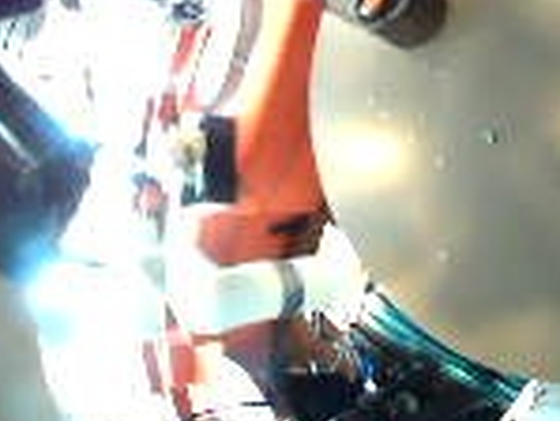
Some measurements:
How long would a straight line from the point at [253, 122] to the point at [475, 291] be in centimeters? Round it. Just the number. 97
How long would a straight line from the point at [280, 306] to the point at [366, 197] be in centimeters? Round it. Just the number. 22
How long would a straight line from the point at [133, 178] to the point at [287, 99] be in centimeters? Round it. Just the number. 342
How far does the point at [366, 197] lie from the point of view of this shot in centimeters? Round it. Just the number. 44
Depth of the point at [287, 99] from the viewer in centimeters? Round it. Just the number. 102
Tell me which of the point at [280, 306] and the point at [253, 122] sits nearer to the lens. point at [280, 306]
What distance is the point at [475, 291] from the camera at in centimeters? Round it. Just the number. 30
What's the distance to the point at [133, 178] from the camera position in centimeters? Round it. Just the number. 378
